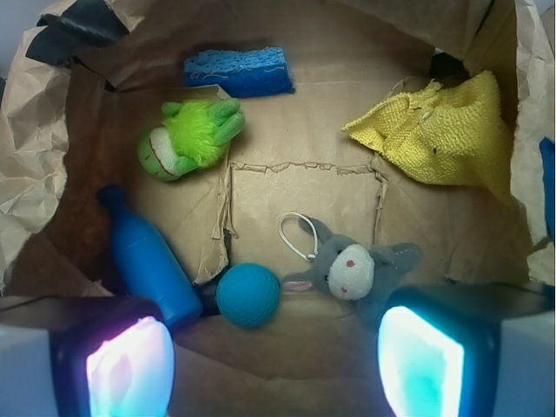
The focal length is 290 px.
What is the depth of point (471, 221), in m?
0.19
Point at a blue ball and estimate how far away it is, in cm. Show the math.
Location: (248, 291)
Edges: (216, 295), (280, 295)
Apparent span = 280 − 216 = 64 px
Real span ≈ 3.9 cm
Distance = focal length × real span ÷ apparent span = 290 × 3.9 ÷ 64 = 17.7 cm
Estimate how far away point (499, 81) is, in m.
0.14
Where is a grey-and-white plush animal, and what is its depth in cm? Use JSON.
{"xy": [346, 271], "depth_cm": 15.9}
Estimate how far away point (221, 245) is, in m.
0.19
